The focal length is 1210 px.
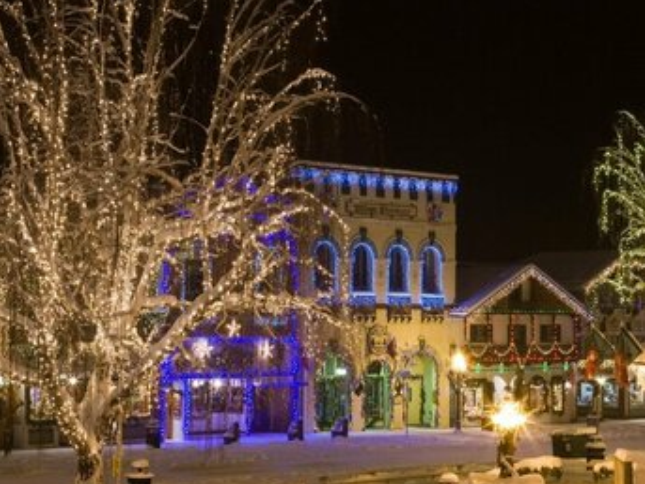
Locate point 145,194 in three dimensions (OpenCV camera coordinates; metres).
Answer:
(-2.77, -0.74, 19.25)

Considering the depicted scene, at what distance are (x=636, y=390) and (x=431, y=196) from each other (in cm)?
1553

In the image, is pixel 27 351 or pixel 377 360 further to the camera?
pixel 377 360

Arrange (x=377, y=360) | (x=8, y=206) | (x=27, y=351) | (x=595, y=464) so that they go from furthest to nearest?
(x=377, y=360), (x=27, y=351), (x=595, y=464), (x=8, y=206)

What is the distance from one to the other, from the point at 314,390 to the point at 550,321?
40.3 feet

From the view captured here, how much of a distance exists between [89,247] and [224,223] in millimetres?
2029

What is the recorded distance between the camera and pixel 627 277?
5514cm

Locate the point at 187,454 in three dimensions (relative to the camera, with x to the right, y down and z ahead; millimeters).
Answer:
(-4241, 6669, 38404)

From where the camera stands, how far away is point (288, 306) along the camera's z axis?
61.6 feet

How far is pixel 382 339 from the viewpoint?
47.6 meters

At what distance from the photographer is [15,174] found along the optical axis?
16.7 metres

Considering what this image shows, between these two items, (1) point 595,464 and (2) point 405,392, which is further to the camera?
(2) point 405,392

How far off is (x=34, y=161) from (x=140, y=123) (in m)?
1.64

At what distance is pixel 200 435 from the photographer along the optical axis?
44.8 meters

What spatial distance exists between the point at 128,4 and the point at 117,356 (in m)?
5.28

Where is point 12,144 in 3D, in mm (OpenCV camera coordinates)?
(-4256, -1344, 16910)

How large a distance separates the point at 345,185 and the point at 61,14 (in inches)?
1229

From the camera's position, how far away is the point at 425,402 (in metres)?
49.6

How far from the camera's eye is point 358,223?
155 ft

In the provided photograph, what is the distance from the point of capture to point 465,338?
164 ft

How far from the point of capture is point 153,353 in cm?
1848

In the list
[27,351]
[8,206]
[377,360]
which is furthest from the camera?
[377,360]

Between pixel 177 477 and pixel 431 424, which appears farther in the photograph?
pixel 431 424
